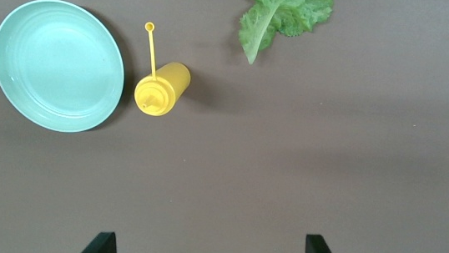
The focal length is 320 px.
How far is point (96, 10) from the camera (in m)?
0.48
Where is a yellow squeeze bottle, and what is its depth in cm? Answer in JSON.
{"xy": [159, 89], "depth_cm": 36.1}
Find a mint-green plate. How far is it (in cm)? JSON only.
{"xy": [59, 66], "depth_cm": 50.1}
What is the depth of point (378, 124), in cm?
51.7
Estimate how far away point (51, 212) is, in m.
0.59
